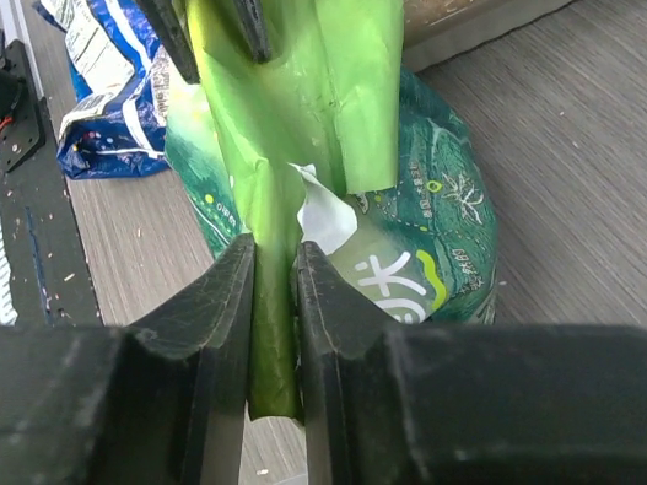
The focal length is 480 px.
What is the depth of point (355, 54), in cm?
18.6
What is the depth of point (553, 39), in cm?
30.1
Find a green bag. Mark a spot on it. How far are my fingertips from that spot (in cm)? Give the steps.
Where the fingertips would meet: pixel (275, 248), depth ~ 14.9 cm
Green bag: pixel (273, 144), depth ~ 15.8 cm
Ahead = object depth - fingertip depth = 15.8 - 14.9 = 0.9 cm
Right of the fingertips ~ -0.1 cm
Down from the fingertips ~ -3.3 cm
Straight-line distance = sqrt(ahead**2 + right**2 + down**2) = sqrt(0.9**2 + (-0.1)**2 + (-3.3)**2) = 3.4 cm
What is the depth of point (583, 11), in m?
0.30
